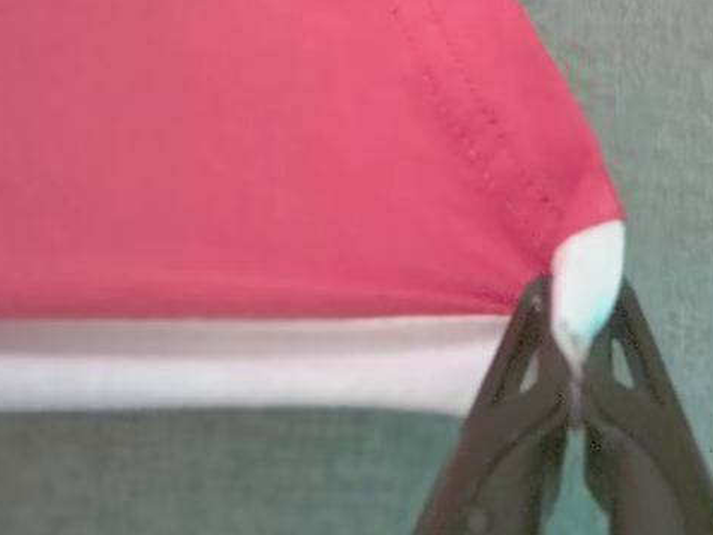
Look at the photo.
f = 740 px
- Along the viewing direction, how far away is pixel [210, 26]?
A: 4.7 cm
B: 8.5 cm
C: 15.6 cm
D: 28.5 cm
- C
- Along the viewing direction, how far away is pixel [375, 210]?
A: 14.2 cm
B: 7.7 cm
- A
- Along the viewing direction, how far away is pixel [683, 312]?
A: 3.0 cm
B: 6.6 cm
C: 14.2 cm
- C
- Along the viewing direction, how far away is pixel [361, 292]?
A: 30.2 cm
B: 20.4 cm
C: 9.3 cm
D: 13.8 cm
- D
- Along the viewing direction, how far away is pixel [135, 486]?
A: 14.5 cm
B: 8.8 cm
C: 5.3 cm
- A
